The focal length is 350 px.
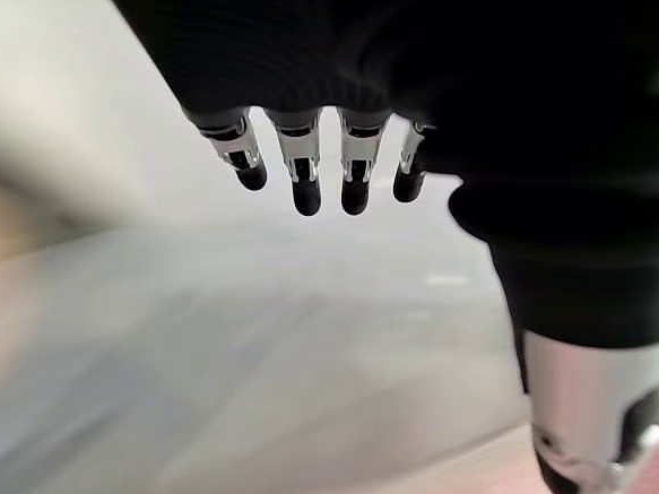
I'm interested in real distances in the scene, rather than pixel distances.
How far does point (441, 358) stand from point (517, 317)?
5.83 inches

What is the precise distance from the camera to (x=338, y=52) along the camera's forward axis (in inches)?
2.45

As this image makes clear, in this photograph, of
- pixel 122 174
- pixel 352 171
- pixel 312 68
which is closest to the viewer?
pixel 312 68

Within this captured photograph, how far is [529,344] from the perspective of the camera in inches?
2.82

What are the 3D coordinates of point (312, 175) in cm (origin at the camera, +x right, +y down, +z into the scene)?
(-0.7, -3.1, 15.9)

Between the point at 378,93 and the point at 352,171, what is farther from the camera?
the point at 352,171

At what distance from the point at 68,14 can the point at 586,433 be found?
0.849ft

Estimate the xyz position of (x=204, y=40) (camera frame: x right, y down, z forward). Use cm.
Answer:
(-2.2, -3.7, 6.6)

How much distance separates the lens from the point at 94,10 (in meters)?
0.181

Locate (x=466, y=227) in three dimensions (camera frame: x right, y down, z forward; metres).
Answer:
(0.027, -0.004, 0.068)

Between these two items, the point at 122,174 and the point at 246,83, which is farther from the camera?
the point at 122,174

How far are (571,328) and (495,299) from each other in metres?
0.173

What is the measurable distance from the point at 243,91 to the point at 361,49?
0.098 feet

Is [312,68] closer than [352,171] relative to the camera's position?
Yes

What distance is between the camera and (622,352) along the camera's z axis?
0.195ft

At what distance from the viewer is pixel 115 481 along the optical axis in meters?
0.180

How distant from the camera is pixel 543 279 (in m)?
0.060

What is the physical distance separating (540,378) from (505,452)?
0.492ft

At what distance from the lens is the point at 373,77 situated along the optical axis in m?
0.062

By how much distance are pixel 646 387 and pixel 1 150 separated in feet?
0.987

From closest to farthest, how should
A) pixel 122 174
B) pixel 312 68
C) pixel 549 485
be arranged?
pixel 312 68
pixel 549 485
pixel 122 174

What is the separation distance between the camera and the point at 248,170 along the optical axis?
0.158 meters

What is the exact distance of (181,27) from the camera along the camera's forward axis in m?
0.065
